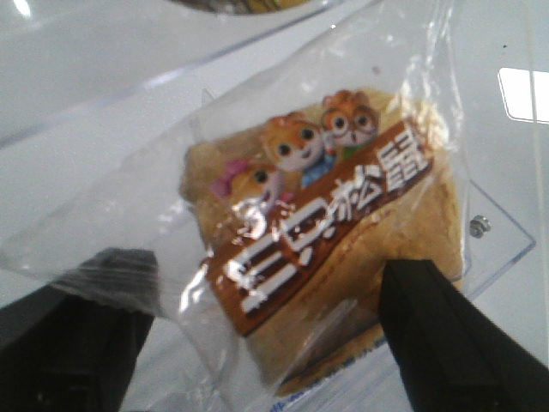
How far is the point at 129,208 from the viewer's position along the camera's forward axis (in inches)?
10.40

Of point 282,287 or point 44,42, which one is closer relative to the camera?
point 282,287

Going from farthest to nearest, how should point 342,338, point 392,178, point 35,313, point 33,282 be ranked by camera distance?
point 33,282, point 342,338, point 392,178, point 35,313

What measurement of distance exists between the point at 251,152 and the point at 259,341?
42 mm

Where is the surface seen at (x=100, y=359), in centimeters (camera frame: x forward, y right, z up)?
(6.9, -2.9, -2.8)

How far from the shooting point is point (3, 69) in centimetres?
33.6

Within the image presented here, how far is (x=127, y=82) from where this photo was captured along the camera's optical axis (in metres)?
0.339

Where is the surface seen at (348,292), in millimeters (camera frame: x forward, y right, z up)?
(107, 19, -27)

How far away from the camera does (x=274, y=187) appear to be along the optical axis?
0.298 ft

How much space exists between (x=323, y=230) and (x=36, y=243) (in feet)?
0.743

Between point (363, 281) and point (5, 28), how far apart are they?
0.388 meters

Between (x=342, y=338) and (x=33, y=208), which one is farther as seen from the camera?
(x=33, y=208)

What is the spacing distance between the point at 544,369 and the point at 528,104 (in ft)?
1.194

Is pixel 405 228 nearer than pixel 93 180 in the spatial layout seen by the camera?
Yes

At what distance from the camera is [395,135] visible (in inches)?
3.96

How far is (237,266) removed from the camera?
8.7 cm

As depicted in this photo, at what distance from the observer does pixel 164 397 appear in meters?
0.229

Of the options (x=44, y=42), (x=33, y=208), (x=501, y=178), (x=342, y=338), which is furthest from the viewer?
(x=44, y=42)

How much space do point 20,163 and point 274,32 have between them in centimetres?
23.5

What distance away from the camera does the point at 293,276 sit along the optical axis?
0.091m

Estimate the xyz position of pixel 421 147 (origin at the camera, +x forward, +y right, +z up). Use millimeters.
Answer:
(105, 37, 10)

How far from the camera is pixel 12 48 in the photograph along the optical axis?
1.142 ft
